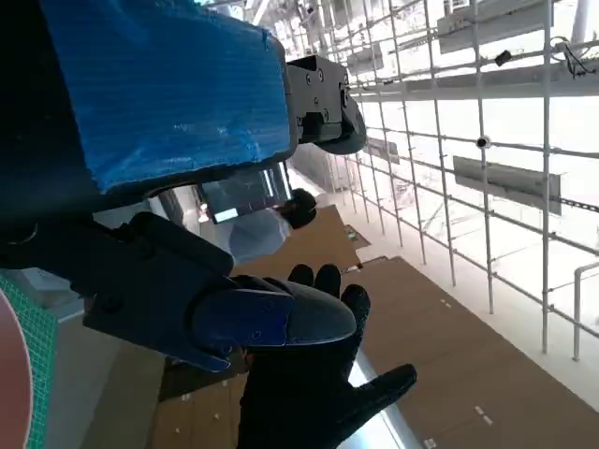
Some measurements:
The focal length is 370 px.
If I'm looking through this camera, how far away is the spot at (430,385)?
2.30 metres

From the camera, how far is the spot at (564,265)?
2.57 metres

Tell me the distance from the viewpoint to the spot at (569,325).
2.63 metres

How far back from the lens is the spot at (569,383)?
2.25 metres

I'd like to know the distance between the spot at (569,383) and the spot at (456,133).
2.09 metres

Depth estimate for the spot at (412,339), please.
2.71 metres

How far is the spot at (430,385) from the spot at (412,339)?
0.45 metres

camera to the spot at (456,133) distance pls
3.26 metres

